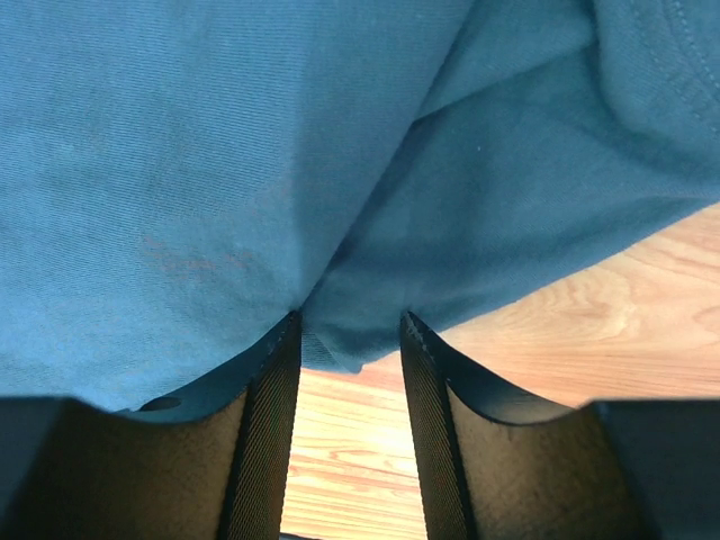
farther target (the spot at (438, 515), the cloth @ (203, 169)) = the cloth @ (203, 169)
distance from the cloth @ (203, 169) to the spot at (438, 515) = 0.096 m
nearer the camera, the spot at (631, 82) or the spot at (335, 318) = the spot at (631, 82)
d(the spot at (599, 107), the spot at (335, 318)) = 0.096 m
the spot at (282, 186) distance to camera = 0.110 m
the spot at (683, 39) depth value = 0.090 m
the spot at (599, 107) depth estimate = 0.107 m
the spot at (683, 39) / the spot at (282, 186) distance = 0.093 m
